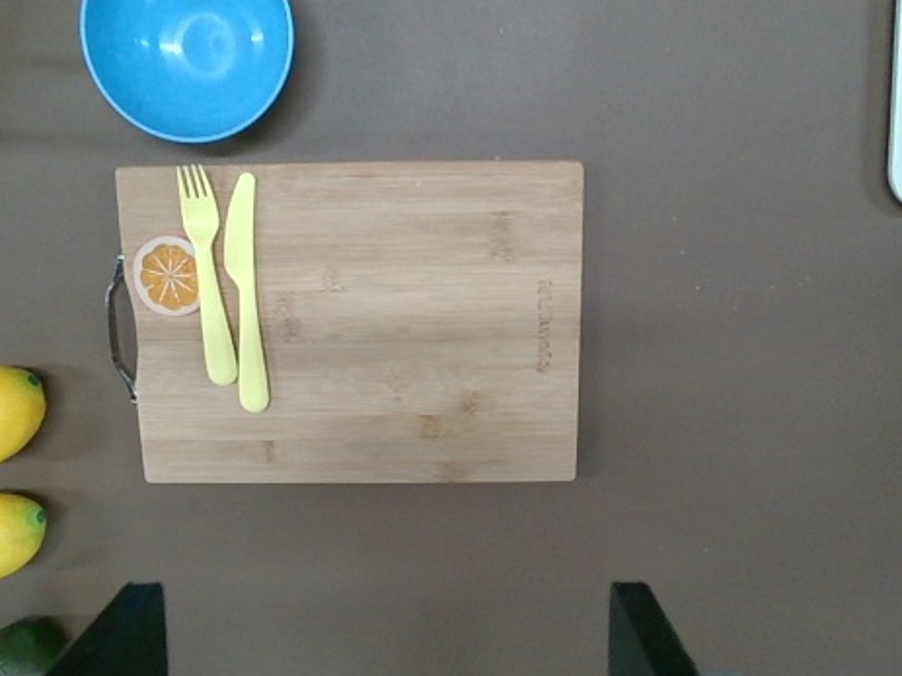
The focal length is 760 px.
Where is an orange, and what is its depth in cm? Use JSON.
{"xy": [164, 265], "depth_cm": 53.5}
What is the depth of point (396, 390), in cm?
55.5
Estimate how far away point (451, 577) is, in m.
0.599
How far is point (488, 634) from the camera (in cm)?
60.8
